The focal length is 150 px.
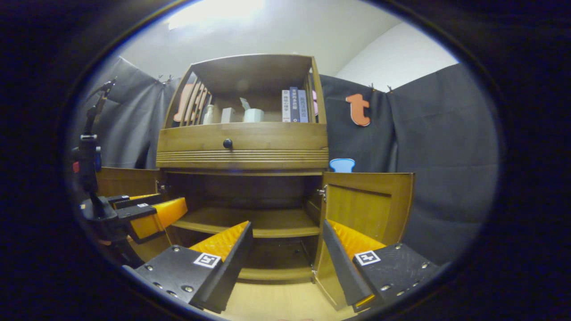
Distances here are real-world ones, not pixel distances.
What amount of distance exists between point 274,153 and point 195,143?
229mm

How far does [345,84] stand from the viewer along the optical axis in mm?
845

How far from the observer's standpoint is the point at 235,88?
723 millimetres

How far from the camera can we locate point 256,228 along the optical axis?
0.38 m

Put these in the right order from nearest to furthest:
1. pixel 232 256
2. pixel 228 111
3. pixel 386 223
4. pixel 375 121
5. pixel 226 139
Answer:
1. pixel 232 256
2. pixel 386 223
3. pixel 226 139
4. pixel 228 111
5. pixel 375 121

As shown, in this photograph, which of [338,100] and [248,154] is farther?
[338,100]

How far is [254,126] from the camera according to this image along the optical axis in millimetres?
359

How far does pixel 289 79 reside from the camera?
65.3 cm

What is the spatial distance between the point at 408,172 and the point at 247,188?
0.87 metres

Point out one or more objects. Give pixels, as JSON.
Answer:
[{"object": "shoe cabinet", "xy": [243, 178]}]

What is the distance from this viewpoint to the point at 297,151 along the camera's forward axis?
355 millimetres

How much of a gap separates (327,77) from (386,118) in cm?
55.3

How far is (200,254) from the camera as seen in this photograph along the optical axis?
6.4 cm

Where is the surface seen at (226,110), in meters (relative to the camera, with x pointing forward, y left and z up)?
(0.613, 0.293, 0.297)

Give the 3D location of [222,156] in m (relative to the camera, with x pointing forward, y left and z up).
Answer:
(0.343, 0.165, 0.022)

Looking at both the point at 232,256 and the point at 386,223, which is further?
the point at 386,223

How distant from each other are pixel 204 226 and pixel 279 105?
744 millimetres

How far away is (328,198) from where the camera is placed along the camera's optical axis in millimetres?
316
